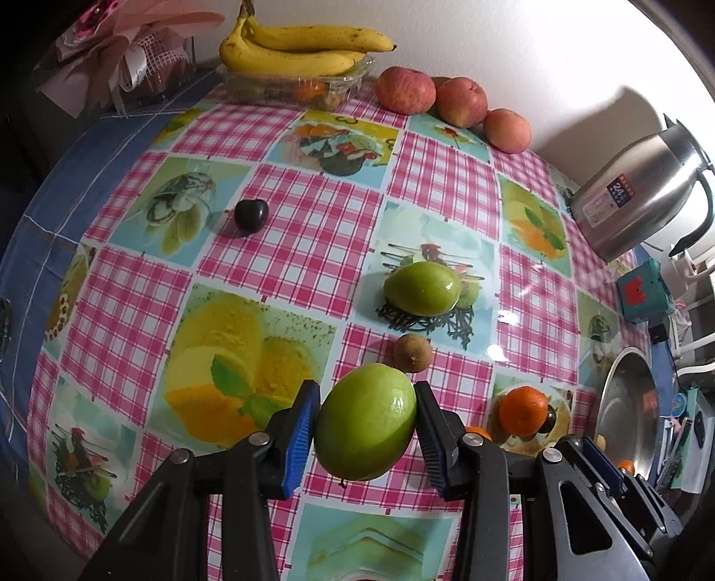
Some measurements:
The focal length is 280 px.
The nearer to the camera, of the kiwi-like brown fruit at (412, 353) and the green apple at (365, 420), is the green apple.
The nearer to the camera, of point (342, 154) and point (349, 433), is point (349, 433).
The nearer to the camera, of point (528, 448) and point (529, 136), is point (528, 448).
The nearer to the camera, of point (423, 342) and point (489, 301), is point (423, 342).
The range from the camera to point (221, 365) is 0.17 meters.
